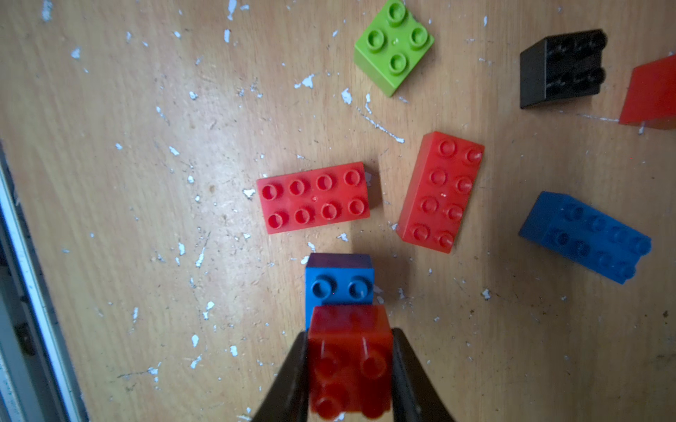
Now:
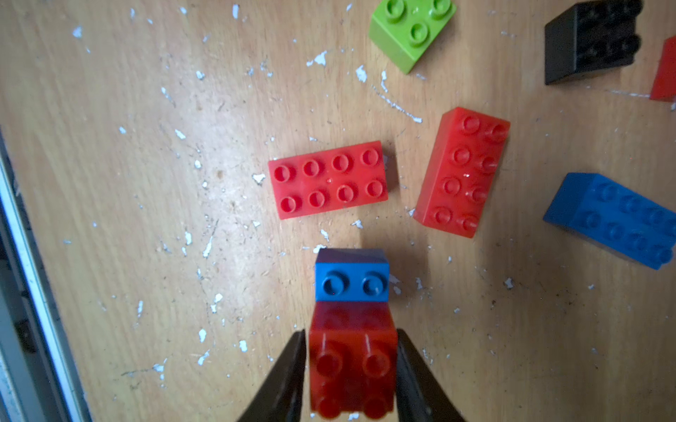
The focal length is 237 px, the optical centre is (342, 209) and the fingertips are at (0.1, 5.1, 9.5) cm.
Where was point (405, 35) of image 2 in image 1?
[385, 64]
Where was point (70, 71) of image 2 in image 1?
[69, 89]
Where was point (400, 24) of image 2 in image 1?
[382, 53]
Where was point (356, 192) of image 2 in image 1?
[340, 210]
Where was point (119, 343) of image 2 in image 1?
[115, 347]
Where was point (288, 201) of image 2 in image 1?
[276, 217]
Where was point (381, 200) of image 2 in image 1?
[363, 217]
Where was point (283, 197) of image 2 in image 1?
[271, 214]
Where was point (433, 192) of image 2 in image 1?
[413, 209]
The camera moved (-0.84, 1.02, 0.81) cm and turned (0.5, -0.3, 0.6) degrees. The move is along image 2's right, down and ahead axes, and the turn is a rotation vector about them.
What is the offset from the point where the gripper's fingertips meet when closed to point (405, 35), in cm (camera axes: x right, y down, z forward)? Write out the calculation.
In image 1: (385, 64)
Lens distortion: small
Corrected for the turn = (385, 64) rotated by (-0.5, 0.3, -0.6) degrees = (385, 66)
Shift in y = 66 − 35 = 31 px
Pixels from centre = 66 − 209 = -143 px
Depth = (focal length × move down − pixels from centre × move ahead) / shift = (237 × 1.02 − (-143) × 0.81) / 31 = (241.74 − (-115.83)) / 31 = 357.57 / 31 = 11.5 cm
Right of the camera ≈ 3.1 cm
Down from the camera ≈ -7.9 cm
Offset = (right, down, depth) − fingertips = (3.1, -7.9, 11.5) − (0.1, 5.1, 9.5) = (3.0, -13.0, 2.0) cm
Between the fingers? no
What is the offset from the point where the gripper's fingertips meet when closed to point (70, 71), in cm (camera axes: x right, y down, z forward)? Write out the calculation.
In image 1: (69, 89)
Lens distortion: small
Corrected for the turn = (69, 89) rotated by (-0.5, 0.3, -0.6) degrees = (72, 95)
Shift in y = 95 − 71 = 24 px
Pixels from centre = 95 − 209 = -114 px
Depth = (focal length × move down − pixels from centre × move ahead) / shift = (237 × 1.02 − (-114) × 0.81) / 24 = (241.74 − (-92.34)) / 24 = 334.08 / 24 = 13.9 cm
Right of the camera ≈ -16.0 cm
Down from the camera ≈ -7.6 cm
Offset = (right, down, depth) − fingertips = (-16.0, -7.6, 13.9) − (0.1, 5.1, 9.5) = (-16.1, -12.7, 4.4) cm
Between the fingers? no
